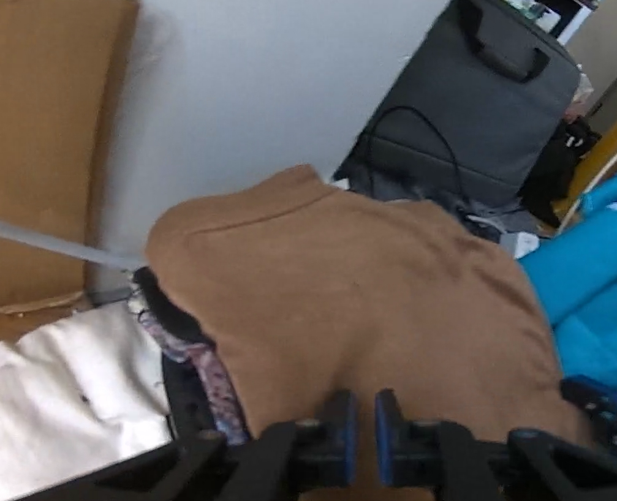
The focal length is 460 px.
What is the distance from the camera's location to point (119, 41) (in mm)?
168

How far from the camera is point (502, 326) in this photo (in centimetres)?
25.2

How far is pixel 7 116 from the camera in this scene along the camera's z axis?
0.535ft

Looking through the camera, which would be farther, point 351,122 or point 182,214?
point 351,122

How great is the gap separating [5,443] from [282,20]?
0.829 feet

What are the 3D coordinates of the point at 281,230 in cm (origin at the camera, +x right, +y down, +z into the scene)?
(-1.1, -0.8, 19.0)

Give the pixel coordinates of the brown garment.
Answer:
[363,279]

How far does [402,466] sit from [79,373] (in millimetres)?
200

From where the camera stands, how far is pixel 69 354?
22.9 centimetres

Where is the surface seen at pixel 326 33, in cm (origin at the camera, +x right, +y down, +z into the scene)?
(0.7, -11.6, 22.5)

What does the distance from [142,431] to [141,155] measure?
0.477ft

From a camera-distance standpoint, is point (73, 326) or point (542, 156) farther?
point (542, 156)

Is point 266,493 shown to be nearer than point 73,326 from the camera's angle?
Yes

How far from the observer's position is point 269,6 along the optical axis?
20.0cm

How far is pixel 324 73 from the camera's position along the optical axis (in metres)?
0.244

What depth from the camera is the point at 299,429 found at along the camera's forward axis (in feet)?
0.329

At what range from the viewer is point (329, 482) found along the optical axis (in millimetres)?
92
